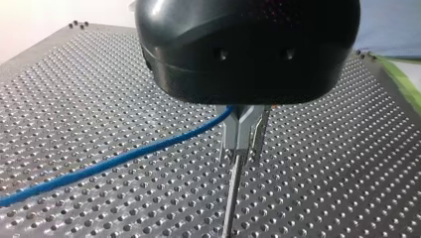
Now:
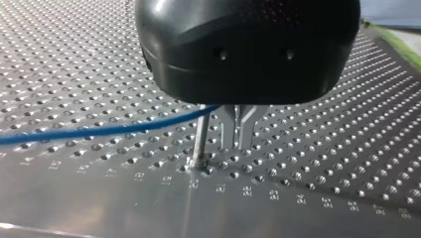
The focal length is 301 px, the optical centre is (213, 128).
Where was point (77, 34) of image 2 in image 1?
[116, 103]
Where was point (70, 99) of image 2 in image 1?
[121, 181]
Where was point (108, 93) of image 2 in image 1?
[149, 171]
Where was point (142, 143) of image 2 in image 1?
[181, 223]
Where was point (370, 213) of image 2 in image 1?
out of view
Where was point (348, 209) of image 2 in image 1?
out of view
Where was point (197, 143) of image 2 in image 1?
[225, 229]
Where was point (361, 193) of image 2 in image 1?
out of view
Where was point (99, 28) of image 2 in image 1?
[133, 94]
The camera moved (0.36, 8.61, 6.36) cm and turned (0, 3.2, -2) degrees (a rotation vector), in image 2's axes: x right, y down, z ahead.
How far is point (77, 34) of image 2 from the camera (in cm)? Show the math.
Match in image 1: (116, 103)
Lens distortion: small
Without the rotation = (116, 103) rotated by (0, -3.2, 2) degrees = (98, 99)
Disparity in y = 99 - 34 = 65 px
Pixels from centre = 99 - 128 = -29 px
Depth = (focal length · move down - pixels from centre · move ahead) / disparity = (301 · 8.61 - (-29) · 6.36) / 65 = (2591.61 - (-184.44)) / 65 = 2776.05 / 65 = 42.7 cm
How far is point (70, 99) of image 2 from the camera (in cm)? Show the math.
Match in image 1: (121, 181)
Lens distortion: small
Without the rotation = (121, 181) rotated by (0, -3.2, 2) degrees = (100, 178)
Disparity in y = 178 - 99 = 79 px
Pixels from centre = 178 - 128 = 50 px
Depth = (focal length · move down - pixels from centre · move ahead) / disparity = (301 · 8.61 - 50 · 6.36) / 79 = (2591.61 - 318) / 79 = 2273.61 / 79 = 28.8 cm
